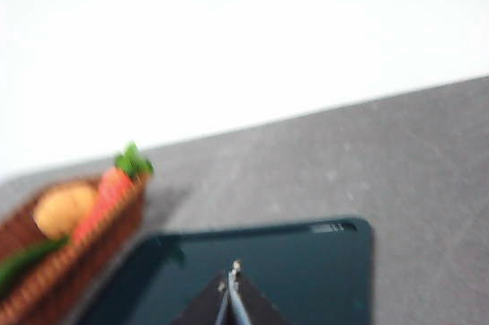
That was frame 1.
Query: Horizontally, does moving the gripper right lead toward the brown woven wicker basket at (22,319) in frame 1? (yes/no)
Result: No
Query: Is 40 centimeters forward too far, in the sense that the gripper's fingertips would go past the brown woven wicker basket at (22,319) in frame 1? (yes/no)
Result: Yes
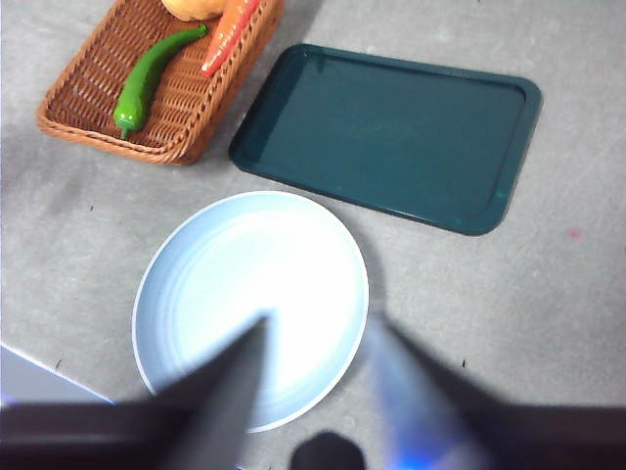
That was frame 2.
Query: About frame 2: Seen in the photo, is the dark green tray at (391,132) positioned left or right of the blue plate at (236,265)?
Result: Right
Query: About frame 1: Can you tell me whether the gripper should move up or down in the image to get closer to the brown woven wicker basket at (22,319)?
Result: Down
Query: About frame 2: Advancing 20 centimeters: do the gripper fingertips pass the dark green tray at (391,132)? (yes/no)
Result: No
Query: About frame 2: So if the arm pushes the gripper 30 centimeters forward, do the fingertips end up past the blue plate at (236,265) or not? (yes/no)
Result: Yes
